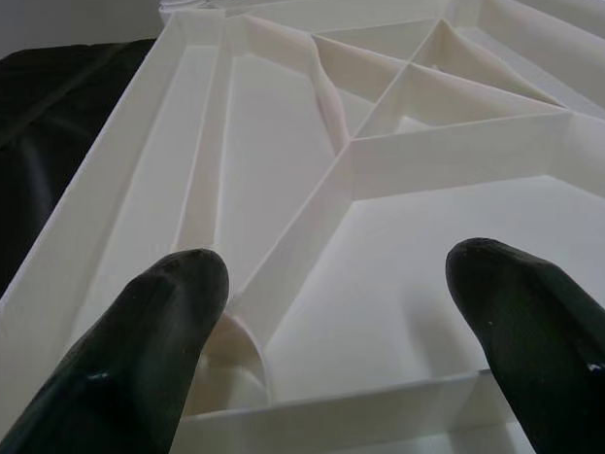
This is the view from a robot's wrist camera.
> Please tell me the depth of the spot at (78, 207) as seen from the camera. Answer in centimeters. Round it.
14 centimetres
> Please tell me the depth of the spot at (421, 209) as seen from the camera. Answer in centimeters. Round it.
17 centimetres
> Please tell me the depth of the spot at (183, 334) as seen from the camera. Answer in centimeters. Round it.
8 centimetres
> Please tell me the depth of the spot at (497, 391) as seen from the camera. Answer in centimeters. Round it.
9 centimetres
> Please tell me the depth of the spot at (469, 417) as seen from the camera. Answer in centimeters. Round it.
10 centimetres
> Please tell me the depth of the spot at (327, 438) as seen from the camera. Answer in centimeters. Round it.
10 centimetres
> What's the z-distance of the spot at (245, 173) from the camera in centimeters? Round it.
19 centimetres
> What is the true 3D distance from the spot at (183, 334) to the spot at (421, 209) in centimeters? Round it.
12 centimetres
